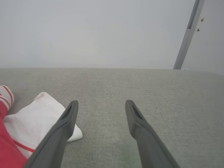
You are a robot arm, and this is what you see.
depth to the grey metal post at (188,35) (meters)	0.513
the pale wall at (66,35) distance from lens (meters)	0.457
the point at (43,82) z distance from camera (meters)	0.284
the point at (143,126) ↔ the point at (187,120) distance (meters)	0.169
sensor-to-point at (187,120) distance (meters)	0.207
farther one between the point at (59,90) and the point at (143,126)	point at (59,90)
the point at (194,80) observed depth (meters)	0.327
